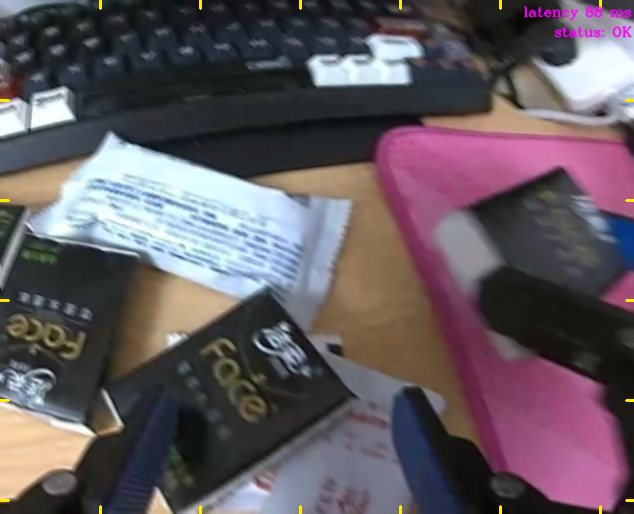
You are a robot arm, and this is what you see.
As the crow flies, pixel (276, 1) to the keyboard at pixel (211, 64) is 6.9 cm.
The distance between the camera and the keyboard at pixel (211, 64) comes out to 19.8 cm.
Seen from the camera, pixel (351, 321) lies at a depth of 17.1 cm.
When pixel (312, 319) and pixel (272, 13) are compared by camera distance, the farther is pixel (272, 13).
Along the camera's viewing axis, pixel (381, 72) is 22.5 cm out.
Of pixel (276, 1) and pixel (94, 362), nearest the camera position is pixel (94, 362).
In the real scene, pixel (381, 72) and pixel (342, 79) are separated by 2.5 cm, point to point.
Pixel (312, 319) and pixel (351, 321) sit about 1.6 cm from each other.
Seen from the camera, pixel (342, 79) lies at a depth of 21.5 cm.
